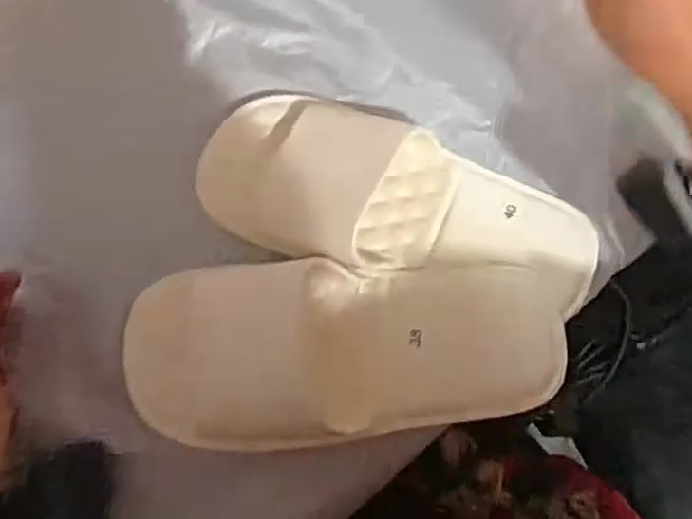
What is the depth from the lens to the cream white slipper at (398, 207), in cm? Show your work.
Opposite edges: (201, 152), (600, 252)
Physical span parallel to the image plane: about 26.2 cm
Span in the image = sqrt((600 - 201)^2 + (252 - 152)^2) = 411 px
Focal length: about 660 px
Distance = focal length * physical span / span in the image = 660 * 26.2 / 411 = 42.1 cm
